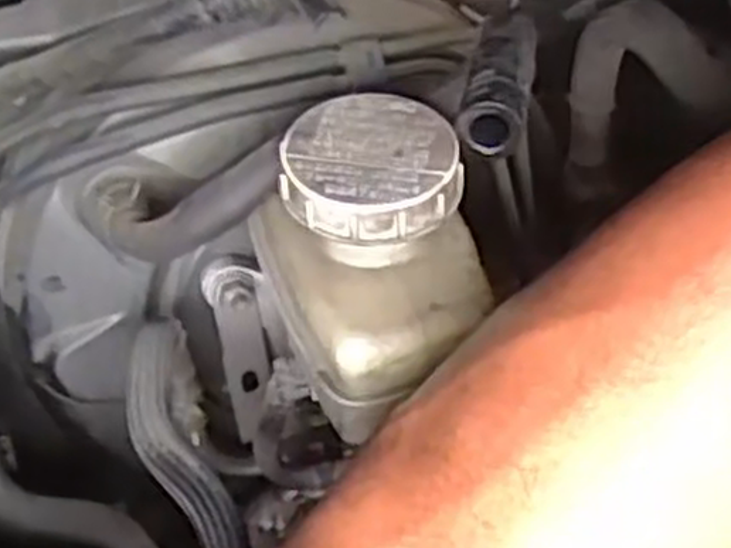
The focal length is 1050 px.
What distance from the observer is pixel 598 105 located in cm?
42.5

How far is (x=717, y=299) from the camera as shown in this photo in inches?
9.06

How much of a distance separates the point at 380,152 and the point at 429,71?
10.2 cm

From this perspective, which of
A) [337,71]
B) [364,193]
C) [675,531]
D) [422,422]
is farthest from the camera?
[337,71]

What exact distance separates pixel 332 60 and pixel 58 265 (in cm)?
13.7

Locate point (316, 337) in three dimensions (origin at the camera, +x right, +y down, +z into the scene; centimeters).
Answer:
(-1.5, 2.0, 33.0)

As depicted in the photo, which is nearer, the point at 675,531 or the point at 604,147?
the point at 675,531

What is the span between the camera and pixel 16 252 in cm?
42.6

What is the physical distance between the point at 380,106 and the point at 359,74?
70 millimetres

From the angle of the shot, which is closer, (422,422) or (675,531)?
(675,531)

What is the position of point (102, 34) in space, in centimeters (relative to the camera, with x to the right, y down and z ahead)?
(-9.1, -8.3, 37.9)

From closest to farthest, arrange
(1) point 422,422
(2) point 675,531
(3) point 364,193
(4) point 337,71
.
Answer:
(2) point 675,531, (1) point 422,422, (3) point 364,193, (4) point 337,71

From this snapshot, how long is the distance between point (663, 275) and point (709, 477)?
4.8 centimetres

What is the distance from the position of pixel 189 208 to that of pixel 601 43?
0.17 meters

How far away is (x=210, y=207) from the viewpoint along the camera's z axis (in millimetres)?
367

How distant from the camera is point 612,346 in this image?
23.8 cm

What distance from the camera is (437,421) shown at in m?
0.27

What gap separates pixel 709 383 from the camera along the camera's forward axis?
0.23m

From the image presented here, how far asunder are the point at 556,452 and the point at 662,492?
0.03m

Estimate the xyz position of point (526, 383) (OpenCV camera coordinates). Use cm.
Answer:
(3.9, 2.6, 24.9)

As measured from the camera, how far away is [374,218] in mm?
310

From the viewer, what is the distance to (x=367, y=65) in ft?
1.33
